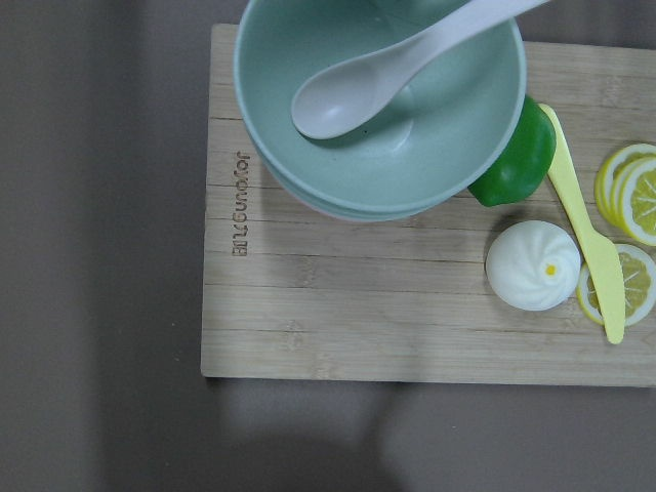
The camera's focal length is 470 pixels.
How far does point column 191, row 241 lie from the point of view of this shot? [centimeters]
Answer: Somewhere near 33.5 cm.
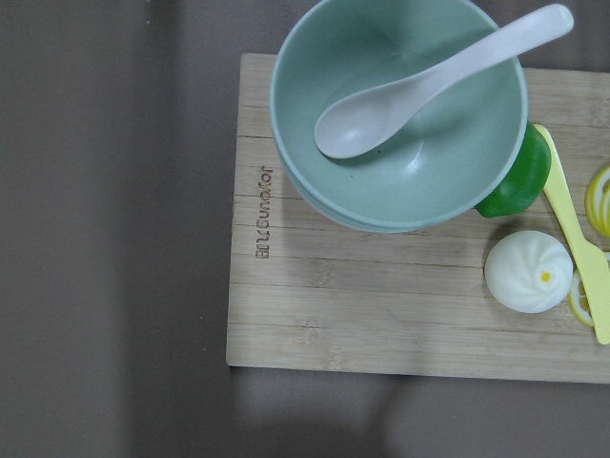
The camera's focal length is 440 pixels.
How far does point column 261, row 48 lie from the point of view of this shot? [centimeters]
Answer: Somewhere near 34.9 cm.
